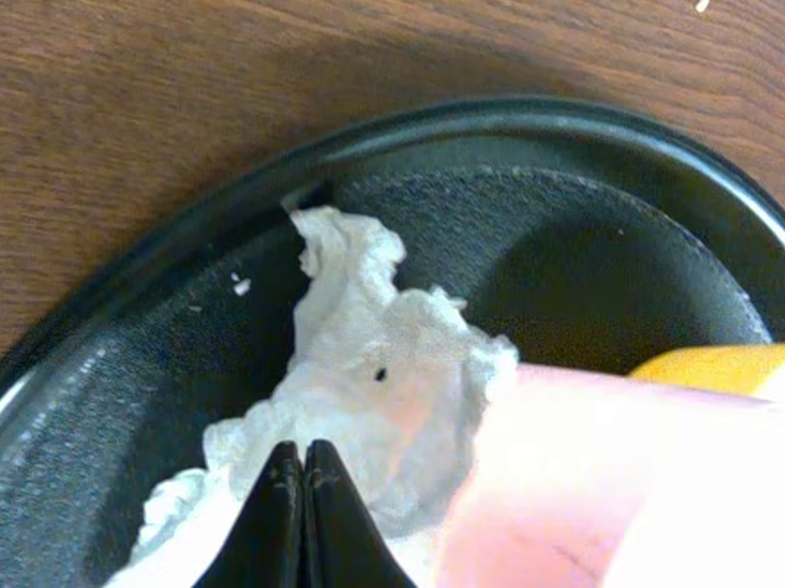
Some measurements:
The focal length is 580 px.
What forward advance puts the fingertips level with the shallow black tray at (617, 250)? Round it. 10 centimeters
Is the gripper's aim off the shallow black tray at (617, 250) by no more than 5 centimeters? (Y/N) N
